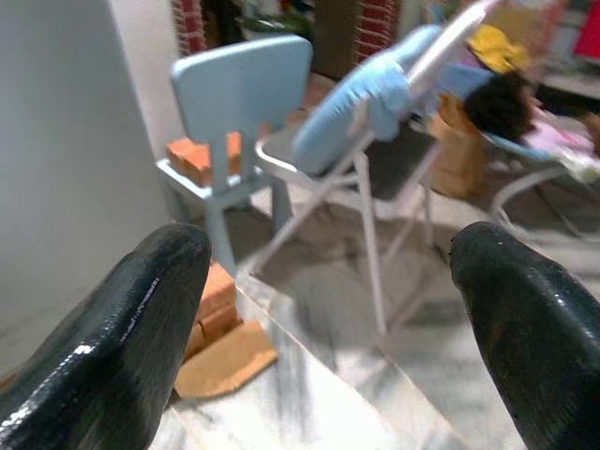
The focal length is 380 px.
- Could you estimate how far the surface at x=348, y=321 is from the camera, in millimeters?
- About 1008 millimeters from the camera.
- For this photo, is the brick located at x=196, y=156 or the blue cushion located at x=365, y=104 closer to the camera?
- The blue cushion, it seems.
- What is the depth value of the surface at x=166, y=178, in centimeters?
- Estimated at 109.5 centimeters.
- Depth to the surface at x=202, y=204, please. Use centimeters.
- Roughly 99.4 centimeters.
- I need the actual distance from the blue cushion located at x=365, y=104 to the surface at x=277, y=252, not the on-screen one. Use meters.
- About 0.681 meters.
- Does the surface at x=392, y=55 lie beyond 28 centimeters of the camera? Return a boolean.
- true
